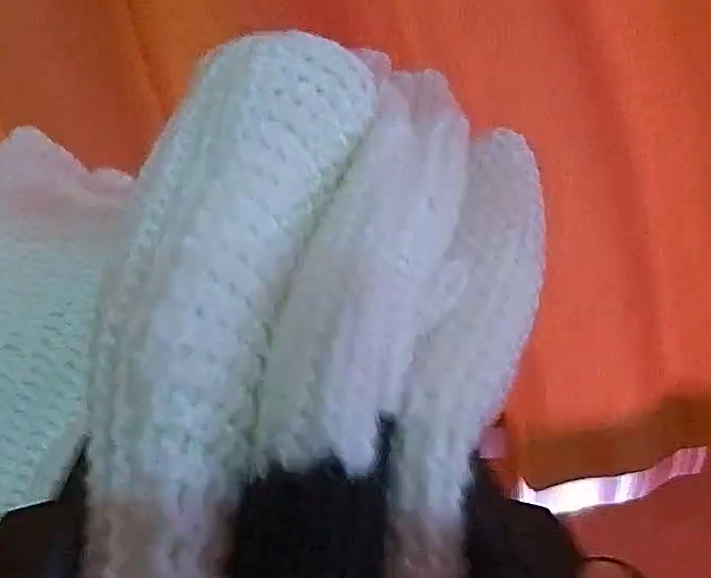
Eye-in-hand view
(1) Please tell me the depth of the spot at column 193, row 209 as seen from the camera.
Solution: From the lens, the spot at column 193, row 209 is about 9.5 centimeters away.
(2) Please tell me the depth of the spot at column 249, row 484 as seen from the camera.
Solution: From the lens, the spot at column 249, row 484 is about 9.2 centimeters away.
(3) Please tell me the depth of the spot at column 143, row 21 as seen from the camera.
Solution: From the lens, the spot at column 143, row 21 is about 47.4 centimeters away.
(4) Please tell me the depth of the spot at column 557, row 430 as seen from the camera.
Solution: From the lens, the spot at column 557, row 430 is about 49.9 centimeters away.
(5) Please tell me the depth of the spot at column 581, row 116 as seen from the camera.
Solution: From the lens, the spot at column 581, row 116 is about 40.6 centimeters away.
(6) Please tell me the depth of the spot at column 268, row 281 as seen from the camera.
Solution: From the lens, the spot at column 268, row 281 is about 9.8 centimeters away.
